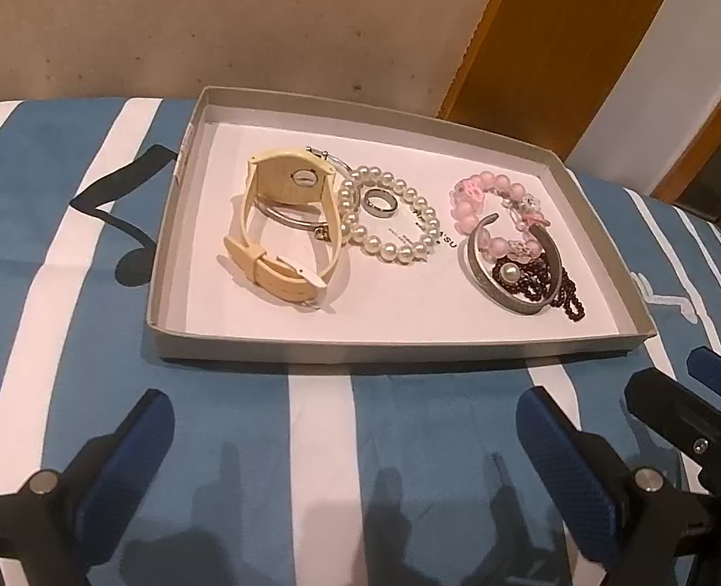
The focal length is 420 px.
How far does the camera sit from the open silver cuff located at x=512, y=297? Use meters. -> 0.234 meters, roughly.
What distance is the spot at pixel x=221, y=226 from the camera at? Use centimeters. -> It's about 21.4 centimeters away.
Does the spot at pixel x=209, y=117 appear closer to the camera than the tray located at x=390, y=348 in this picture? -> no
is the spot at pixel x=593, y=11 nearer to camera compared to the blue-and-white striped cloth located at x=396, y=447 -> no
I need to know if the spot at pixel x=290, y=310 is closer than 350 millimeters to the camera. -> yes
